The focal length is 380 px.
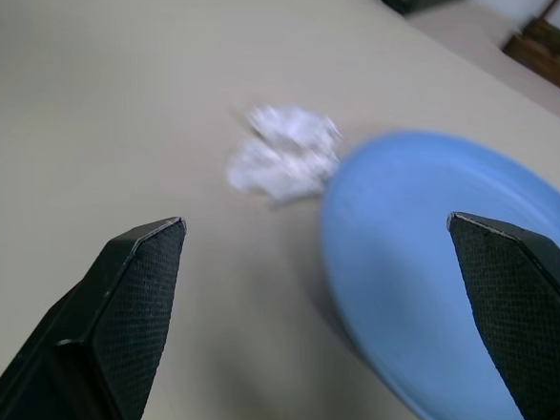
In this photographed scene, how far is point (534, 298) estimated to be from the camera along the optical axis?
6.7 cm

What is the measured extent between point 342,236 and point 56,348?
155 millimetres

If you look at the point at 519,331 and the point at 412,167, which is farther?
the point at 412,167

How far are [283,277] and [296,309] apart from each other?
0.72 inches

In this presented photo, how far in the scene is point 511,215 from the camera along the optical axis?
0.855 feet

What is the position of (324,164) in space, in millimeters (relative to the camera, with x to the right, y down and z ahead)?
(26, -26, 215)

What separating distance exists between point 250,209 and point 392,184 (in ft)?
0.304

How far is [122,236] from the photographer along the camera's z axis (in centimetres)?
8.0

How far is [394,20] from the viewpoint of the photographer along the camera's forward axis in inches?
17.47

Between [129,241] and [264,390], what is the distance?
0.096m

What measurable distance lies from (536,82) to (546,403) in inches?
19.71

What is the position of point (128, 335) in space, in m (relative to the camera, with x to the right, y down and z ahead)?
(-0.027, 0.022, 0.067)

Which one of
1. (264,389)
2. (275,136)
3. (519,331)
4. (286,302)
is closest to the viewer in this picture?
(519,331)

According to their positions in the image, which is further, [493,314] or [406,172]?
[406,172]

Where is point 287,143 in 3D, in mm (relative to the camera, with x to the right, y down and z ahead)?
(5, -40, 225)

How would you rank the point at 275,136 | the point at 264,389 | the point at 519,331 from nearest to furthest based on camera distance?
1. the point at 519,331
2. the point at 264,389
3. the point at 275,136

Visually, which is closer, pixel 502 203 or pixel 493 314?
pixel 493 314

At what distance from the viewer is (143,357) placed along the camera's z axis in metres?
0.073

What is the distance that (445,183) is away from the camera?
256mm

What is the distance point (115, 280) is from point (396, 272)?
0.158 metres

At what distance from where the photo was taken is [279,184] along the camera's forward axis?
21.5cm

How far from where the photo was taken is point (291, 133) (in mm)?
227

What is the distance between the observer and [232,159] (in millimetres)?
232
